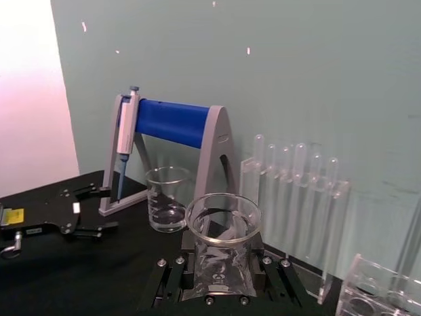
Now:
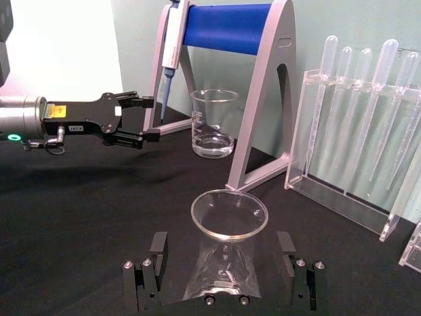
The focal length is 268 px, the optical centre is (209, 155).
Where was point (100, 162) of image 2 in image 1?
[57, 249]
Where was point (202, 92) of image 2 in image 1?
[156, 169]
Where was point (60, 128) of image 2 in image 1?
[18, 233]
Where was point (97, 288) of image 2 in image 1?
out of view
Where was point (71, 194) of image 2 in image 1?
[26, 294]
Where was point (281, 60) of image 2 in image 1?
[221, 151]
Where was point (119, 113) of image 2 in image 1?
[78, 210]
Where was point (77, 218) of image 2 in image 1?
out of view
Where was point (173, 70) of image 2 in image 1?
[128, 155]
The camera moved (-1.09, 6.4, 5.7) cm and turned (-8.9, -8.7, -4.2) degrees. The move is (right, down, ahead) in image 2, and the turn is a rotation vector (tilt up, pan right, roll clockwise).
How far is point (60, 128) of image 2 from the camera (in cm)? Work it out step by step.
Match in image 1: (18, 233)
Lens distortion: small
With the camera's turn undone = (18, 233) rotated by (8.9, 8.7, 4.2) degrees = (75, 174)
Shift in y = 174 - 128 = 46 px
Pixels from centre = 174 - 155 = 19 px
Depth = (focal length · move down - pixels from centre · move ahead) / shift = (268 · 6.4 - 19 · 5.7) / 46 = (1715.2 - 108.3) / 46 = 1606.9 / 46 = 34.9 cm
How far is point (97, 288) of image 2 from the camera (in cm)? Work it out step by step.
Match in image 1: out of view, so can't triangulate
Depth by eye ≈ 27.0 cm
